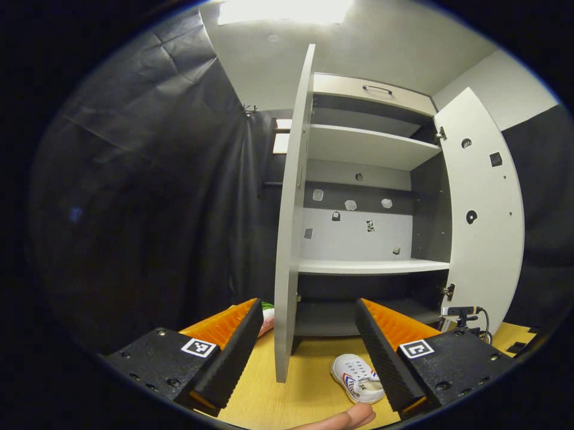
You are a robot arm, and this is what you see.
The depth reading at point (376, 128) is 64 cm.
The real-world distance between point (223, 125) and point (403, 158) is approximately 82 cm.
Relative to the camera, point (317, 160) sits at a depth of 74 cm.
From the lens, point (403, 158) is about 59 cm away.
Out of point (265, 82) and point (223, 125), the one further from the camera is point (265, 82).
